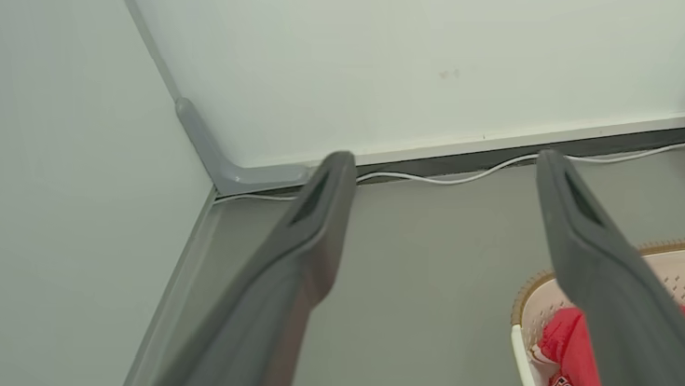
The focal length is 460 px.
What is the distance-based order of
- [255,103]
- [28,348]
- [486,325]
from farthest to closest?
[255,103] > [486,325] > [28,348]

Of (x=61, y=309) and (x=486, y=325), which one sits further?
(x=486, y=325)

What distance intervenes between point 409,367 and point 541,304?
0.176 m

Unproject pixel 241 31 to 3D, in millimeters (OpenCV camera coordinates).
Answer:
(-133, -215, 618)

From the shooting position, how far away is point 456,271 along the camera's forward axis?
60.4 cm

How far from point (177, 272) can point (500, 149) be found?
1.627ft

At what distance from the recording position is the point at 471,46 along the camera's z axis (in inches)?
23.90

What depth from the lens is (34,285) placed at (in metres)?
0.433

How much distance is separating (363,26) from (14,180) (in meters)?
0.404

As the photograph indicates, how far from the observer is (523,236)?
0.618 meters

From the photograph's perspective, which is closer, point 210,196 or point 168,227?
point 168,227

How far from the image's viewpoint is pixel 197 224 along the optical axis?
27.19 inches

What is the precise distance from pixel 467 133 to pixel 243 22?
0.365 m

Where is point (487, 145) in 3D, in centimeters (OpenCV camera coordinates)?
(23.1, -7.4, 70.3)

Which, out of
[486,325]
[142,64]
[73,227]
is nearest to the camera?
[73,227]

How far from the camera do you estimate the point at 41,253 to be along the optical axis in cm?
44.3

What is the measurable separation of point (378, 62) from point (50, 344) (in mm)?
469

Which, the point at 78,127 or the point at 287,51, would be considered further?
the point at 287,51

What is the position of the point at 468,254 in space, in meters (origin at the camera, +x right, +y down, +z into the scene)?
(0.172, 0.085, 0.619)

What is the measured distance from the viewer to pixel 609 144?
68.2 cm

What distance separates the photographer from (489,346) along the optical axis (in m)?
0.520

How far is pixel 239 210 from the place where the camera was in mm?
786

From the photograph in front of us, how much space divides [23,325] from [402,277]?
388 millimetres
